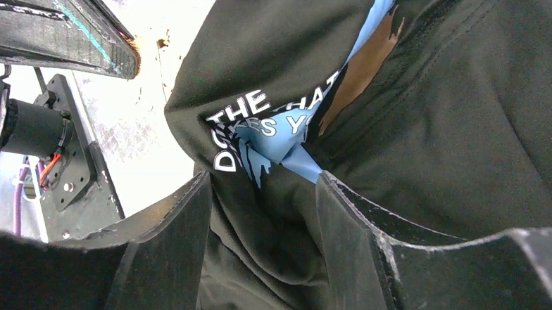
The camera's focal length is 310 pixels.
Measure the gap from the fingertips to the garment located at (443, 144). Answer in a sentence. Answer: The fingertips are 0.105 meters from the garment.
